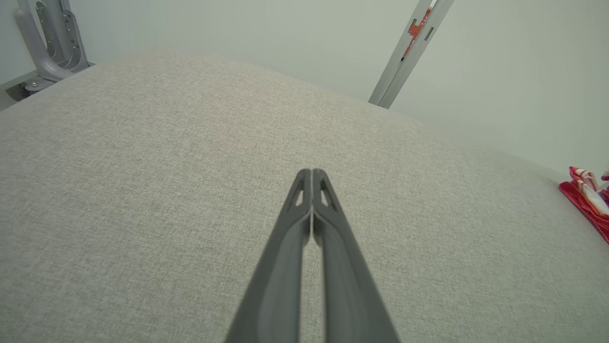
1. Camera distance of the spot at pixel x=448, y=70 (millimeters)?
About 663 mm.
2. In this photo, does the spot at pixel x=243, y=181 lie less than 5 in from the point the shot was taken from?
No.
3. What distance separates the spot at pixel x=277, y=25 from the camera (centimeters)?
About 63.6 cm.
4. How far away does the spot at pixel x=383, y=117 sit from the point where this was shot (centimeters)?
About 40.5 cm.
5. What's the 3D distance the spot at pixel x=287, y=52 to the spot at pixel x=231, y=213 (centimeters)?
About 61.4 cm.
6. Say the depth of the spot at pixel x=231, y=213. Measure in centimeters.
About 19.3 cm.
